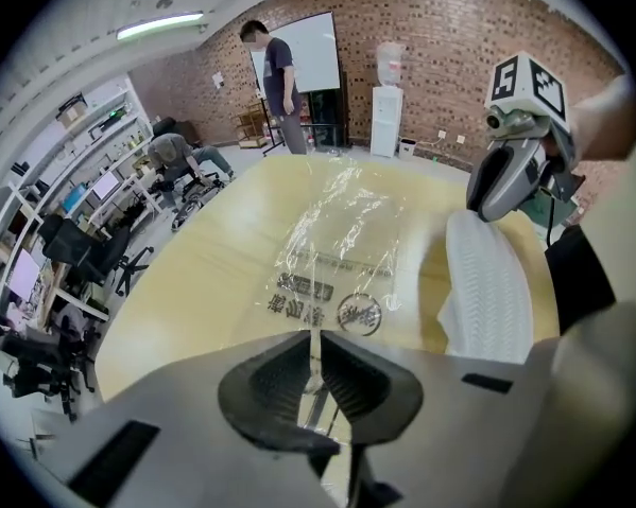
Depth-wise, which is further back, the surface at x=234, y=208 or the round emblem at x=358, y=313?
The more distant is the surface at x=234, y=208.

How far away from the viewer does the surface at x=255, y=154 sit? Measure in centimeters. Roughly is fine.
Depth: 240 cm.

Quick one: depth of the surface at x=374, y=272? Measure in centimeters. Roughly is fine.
It's roughly 15 cm from the lens.

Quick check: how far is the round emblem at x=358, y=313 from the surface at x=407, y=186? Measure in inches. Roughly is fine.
It's about 8 in.

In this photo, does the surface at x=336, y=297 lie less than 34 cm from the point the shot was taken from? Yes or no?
Yes.

